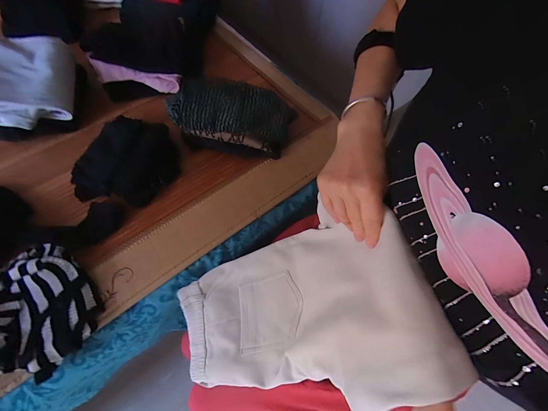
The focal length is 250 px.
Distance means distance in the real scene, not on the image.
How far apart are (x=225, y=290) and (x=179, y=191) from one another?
0.271m

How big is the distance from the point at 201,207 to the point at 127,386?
2.486 feet

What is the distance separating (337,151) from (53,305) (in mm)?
551

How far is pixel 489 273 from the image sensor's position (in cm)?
18.7

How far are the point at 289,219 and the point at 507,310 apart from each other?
1.463 ft

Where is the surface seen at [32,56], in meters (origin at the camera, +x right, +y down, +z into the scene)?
(-0.616, -0.379, 0.637)

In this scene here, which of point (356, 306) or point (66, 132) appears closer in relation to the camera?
point (356, 306)

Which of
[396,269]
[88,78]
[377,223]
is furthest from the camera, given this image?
[88,78]

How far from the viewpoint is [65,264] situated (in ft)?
1.555

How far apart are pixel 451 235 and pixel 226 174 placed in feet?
1.649

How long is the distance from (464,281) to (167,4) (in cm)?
105.2

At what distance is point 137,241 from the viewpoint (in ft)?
1.766

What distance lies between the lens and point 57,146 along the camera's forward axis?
0.665m

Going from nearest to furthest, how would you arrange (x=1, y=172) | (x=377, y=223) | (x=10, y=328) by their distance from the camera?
(x=377, y=223)
(x=10, y=328)
(x=1, y=172)

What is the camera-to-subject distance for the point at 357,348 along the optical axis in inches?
10.10

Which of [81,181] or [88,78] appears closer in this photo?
[81,181]

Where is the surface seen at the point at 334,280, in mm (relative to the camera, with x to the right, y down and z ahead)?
(83, 103, 342)

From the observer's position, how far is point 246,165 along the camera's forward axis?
63.2cm

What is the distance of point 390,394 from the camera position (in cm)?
20.7

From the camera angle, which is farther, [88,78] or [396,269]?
[88,78]

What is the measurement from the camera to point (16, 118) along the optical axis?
1.931 feet

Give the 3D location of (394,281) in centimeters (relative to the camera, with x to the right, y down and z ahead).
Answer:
(11.6, 7.4, 24.1)

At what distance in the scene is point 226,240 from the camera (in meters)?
0.554
